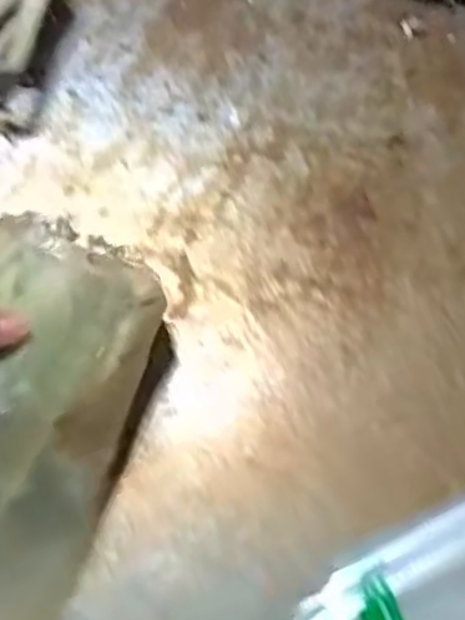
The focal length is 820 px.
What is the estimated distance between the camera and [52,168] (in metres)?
0.61

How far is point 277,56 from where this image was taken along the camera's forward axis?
0.64 meters

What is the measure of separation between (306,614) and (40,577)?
148 millimetres

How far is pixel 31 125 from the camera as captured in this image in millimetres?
619

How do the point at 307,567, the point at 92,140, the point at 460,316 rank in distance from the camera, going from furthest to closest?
the point at 92,140 > the point at 460,316 > the point at 307,567

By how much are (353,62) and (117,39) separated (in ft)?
0.64

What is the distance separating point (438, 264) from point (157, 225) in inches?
7.75

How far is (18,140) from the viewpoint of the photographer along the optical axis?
61.6cm

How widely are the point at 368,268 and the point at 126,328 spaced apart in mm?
187

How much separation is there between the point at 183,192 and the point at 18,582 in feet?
0.89

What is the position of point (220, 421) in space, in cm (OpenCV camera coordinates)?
(-0.8, 6.6, 53.0)

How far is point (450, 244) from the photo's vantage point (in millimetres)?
575

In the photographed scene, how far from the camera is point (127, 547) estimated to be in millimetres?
507

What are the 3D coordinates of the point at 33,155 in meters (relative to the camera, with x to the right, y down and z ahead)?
(-0.151, -0.118, 0.612)

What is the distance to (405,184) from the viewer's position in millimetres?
590

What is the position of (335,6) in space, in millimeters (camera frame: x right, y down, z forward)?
(88, -255, 662)

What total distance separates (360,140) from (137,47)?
0.20m

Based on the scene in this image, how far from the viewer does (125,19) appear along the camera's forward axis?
0.67 m

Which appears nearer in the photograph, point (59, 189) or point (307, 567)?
point (307, 567)

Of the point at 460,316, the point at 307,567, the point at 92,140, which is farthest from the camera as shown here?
the point at 92,140

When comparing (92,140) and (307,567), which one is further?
(92,140)

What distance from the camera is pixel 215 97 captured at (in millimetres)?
628
